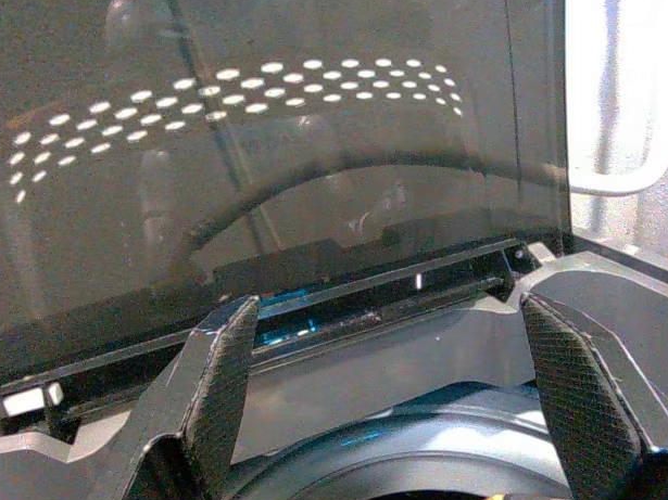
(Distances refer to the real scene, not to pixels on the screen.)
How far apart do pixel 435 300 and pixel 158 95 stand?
0.218 meters

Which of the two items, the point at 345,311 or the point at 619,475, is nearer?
the point at 619,475

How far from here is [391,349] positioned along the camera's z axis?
0.996 feet

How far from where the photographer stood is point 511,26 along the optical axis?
11.11 inches

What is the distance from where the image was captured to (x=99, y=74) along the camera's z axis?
0.222 metres

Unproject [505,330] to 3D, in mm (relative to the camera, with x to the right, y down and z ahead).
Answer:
(121, 57, 308)

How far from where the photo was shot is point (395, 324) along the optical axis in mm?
301

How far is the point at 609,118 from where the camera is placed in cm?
55.7

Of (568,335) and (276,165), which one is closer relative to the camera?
(568,335)

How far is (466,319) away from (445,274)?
0.113 ft

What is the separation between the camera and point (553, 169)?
0.323m

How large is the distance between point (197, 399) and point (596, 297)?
0.973ft

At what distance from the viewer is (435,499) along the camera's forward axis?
380 mm

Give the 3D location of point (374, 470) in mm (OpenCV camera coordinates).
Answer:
(34, 189, 371)

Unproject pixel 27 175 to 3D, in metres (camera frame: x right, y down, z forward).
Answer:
(-0.159, -0.039, 0.226)

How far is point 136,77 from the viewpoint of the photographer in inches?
9.00

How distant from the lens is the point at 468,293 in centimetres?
31.5

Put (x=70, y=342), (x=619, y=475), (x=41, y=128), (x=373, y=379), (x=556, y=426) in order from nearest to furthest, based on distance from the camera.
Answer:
(x=619, y=475) < (x=556, y=426) < (x=41, y=128) < (x=70, y=342) < (x=373, y=379)

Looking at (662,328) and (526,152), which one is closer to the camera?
(662,328)

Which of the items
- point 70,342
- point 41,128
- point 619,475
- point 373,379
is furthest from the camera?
point 373,379

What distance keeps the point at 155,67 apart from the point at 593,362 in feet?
0.780

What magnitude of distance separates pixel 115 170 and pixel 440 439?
1.054 ft

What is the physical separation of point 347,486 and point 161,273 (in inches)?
9.50
